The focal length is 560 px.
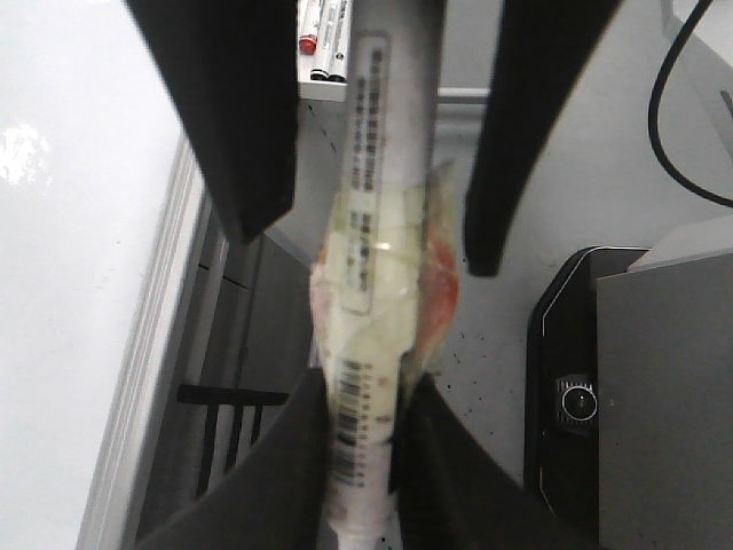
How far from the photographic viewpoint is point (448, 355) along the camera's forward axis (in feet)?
3.407

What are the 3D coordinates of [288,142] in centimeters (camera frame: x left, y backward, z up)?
(1.4, -10.3, 2.0)

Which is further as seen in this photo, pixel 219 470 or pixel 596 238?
pixel 596 238

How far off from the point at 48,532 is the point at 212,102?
0.771ft

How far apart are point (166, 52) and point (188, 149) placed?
8.81 inches

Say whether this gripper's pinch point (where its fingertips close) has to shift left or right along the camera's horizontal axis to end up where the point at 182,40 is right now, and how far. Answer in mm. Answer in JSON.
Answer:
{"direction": "left", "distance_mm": 25}

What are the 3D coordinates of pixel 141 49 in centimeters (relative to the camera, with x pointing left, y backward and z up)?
(11.3, -28.4, 10.1)

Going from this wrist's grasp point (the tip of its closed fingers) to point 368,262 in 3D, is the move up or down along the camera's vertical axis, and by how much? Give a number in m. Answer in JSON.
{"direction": "up", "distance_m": 0.031}

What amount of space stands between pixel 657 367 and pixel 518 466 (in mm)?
394

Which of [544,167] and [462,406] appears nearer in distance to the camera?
[462,406]

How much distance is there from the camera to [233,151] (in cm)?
8.8

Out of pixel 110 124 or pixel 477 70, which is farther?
pixel 477 70

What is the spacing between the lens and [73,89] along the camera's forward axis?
26.1cm

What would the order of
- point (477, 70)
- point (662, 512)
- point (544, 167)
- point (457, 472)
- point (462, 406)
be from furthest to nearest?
point (477, 70) → point (544, 167) → point (462, 406) → point (662, 512) → point (457, 472)

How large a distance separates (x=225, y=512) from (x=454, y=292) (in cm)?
5.3

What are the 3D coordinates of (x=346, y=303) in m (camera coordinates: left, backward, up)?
(0.003, -0.089, -0.008)

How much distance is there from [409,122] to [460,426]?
49 mm

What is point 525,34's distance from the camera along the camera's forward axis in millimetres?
69

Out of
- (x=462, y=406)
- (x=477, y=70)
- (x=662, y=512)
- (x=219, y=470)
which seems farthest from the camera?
(x=477, y=70)

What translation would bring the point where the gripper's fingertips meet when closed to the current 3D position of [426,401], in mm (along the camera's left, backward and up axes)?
(-11, 19, 7)

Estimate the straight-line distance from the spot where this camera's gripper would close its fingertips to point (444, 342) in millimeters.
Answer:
949

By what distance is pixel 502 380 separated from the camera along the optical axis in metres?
1.009

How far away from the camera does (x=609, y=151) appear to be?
1.088m

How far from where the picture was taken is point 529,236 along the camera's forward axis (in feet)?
3.513

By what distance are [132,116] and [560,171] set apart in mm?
955

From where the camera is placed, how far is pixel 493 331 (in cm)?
103.6

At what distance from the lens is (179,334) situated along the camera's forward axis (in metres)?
0.284
